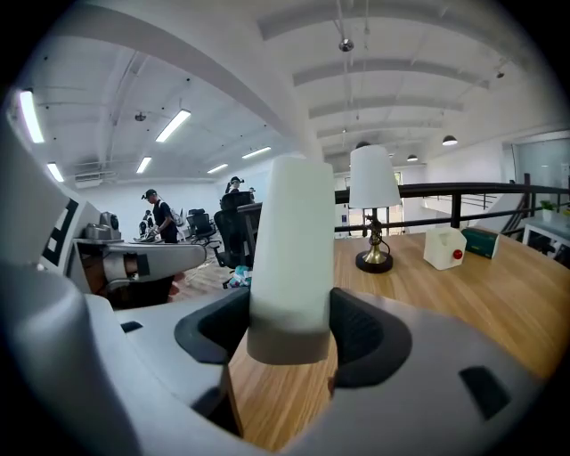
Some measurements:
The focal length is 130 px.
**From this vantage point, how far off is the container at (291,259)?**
It's about 0.1 m away.

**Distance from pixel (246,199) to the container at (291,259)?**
They're about 1.4 m apart.

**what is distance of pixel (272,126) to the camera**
About 1.9 m.

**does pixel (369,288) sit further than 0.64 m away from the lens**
No.

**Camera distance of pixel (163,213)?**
About 1.9 m from the camera.

